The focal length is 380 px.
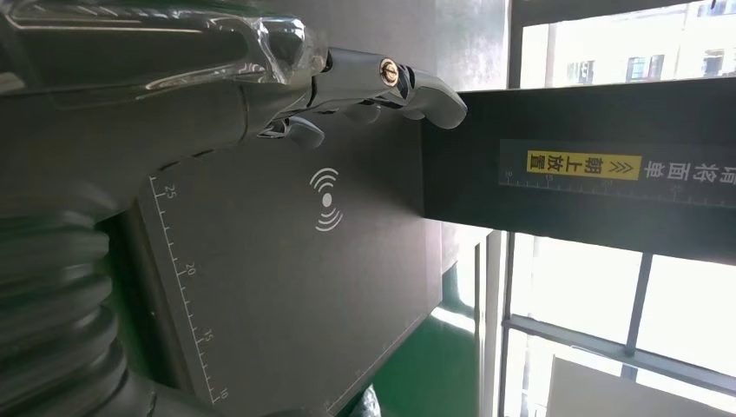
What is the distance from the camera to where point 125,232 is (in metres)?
0.172

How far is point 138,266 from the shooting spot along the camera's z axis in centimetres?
17.8

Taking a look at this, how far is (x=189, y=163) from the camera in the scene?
0.185 m

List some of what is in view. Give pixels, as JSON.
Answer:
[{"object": "plate", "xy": [296, 287]}]

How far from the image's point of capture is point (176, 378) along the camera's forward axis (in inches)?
7.83
